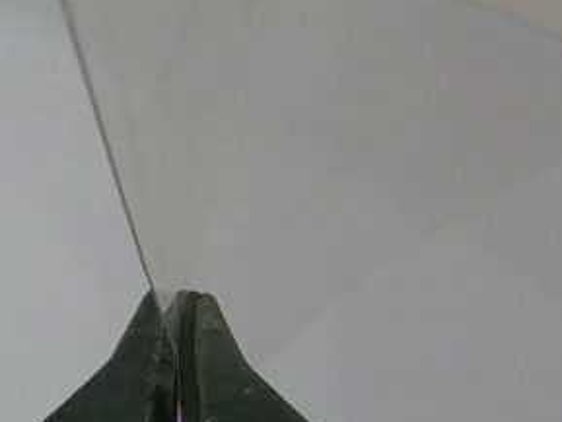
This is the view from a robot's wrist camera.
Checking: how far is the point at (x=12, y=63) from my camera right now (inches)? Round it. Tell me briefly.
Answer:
Around 29 inches.
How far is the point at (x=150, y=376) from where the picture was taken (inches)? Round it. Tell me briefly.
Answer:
Approximately 4 inches.
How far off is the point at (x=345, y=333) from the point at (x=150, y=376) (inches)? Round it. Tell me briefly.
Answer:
Roughly 24 inches in a straight line.
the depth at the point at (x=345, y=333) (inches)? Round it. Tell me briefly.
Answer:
28 inches, roughly.
